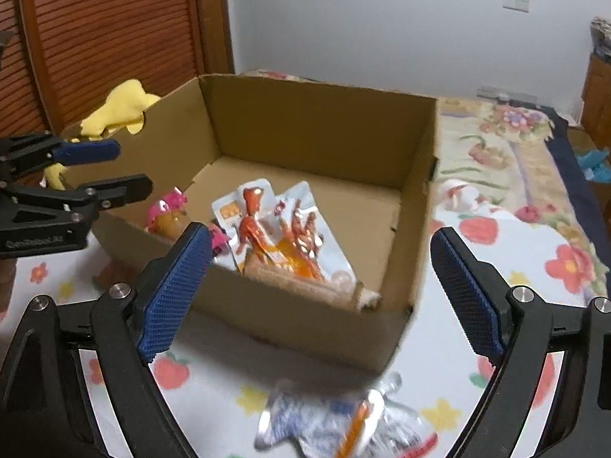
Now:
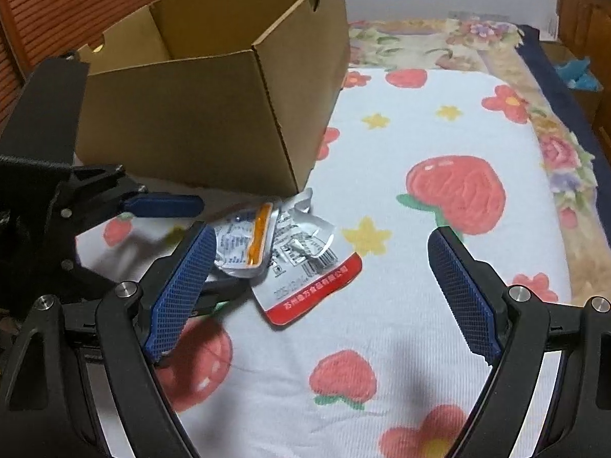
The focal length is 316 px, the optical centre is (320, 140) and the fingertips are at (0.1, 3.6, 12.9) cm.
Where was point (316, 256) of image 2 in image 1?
[404, 441]
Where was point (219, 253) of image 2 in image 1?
[307, 438]
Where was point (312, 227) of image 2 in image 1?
[400, 414]
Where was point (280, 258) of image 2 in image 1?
[373, 446]
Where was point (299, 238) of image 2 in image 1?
[392, 428]
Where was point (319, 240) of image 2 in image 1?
[407, 426]
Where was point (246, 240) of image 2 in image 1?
[338, 435]
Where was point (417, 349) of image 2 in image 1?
out of view
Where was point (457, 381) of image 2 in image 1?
out of view
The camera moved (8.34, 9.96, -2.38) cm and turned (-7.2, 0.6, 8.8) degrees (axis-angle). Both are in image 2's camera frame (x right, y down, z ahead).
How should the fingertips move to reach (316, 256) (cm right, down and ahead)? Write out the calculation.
In image 1: (404, 441)
Lens distortion: too large to triangulate
Depth ≈ 17.6 cm
Right of the camera ≈ -0.2 cm
Down from the camera ≈ 6.8 cm
From the fingertips = (right, down, depth) - fingertips = (-0.2, 6.8, 17.6) - (0.1, 3.6, 12.9) = (-0.3, 3.2, 4.7) cm
Would the fingertips close on that exact spot? no
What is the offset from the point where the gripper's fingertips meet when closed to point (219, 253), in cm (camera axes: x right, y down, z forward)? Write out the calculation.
In image 1: (307, 438)
Lens distortion: too large to triangulate
Depth ≈ 17.8 cm
Right of the camera ≈ -6.2 cm
Down from the camera ≈ 7.0 cm
From the fingertips = (right, down, depth) - fingertips = (-6.2, 7.0, 17.8) - (0.1, 3.6, 12.9) = (-6.3, 3.4, 4.9) cm
Would the fingertips close on that exact spot? no
